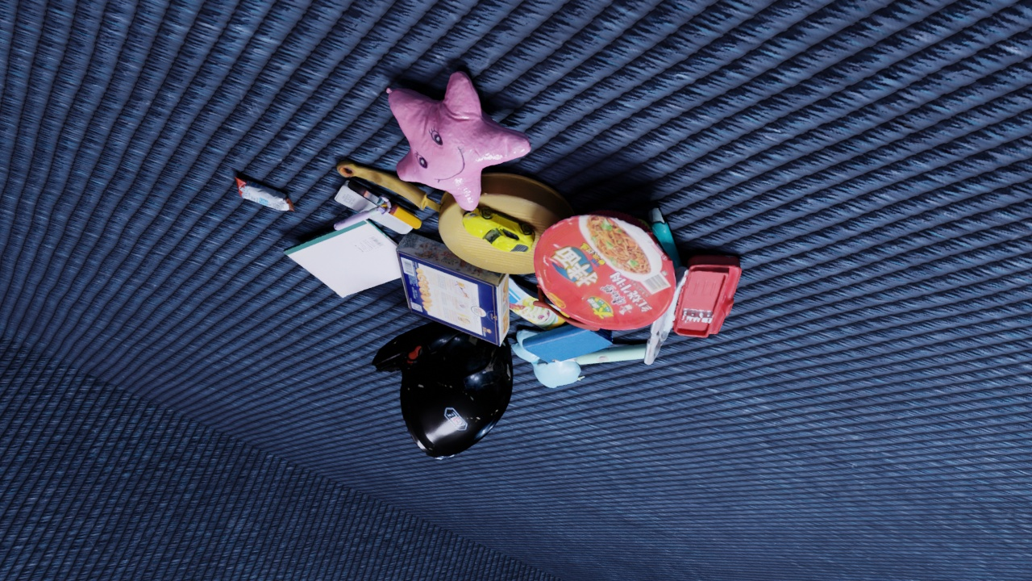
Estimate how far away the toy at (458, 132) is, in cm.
91.8
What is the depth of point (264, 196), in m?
1.18
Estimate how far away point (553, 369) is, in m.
1.39
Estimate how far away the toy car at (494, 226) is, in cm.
100.8
